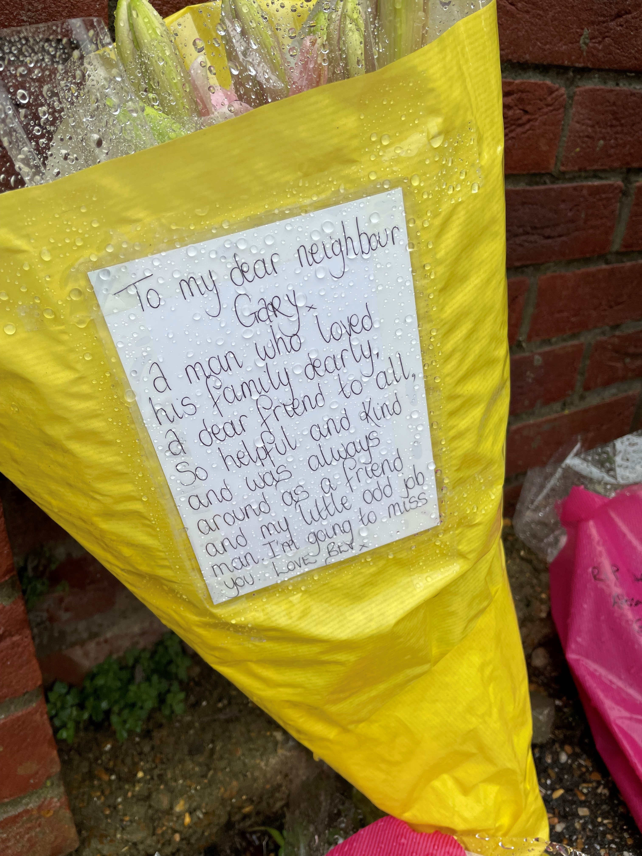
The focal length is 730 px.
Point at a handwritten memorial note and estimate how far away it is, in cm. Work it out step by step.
Location: (281, 389)
Endpoints: (260, 228), (305, 570)
Size in pixels = √((305 − 260)² + (570 − 228)²) = 345 px
True size ≈ 15.4 cm
Depth = focal length × true size ÷ size in pixels = 730 × 15.4 ÷ 345 = 32.6 cm
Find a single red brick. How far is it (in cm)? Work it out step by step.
Location: (560, 221)
Endpoints: (506, 234), (617, 206)
Size in pixels = √((617 − 506)² + (234 − 206)²) = 114 px
True size ≈ 9.0 cm
Depth = focal length × true size ÷ size in pixels = 730 × 9.0 ÷ 114 = 57.6 cm
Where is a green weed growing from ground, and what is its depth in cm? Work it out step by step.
Location: (122, 691)
Endpoints: (52, 720), (191, 662)
Size in pixels = √((191 − 52)² + (720 − 662)²) = 151 px
True size ≈ 11.0 cm
Depth = focal length × true size ÷ size in pixels = 730 × 11.0 ÷ 151 = 53.2 cm
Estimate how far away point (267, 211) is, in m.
0.306
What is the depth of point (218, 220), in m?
0.303
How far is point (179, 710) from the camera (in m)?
0.535
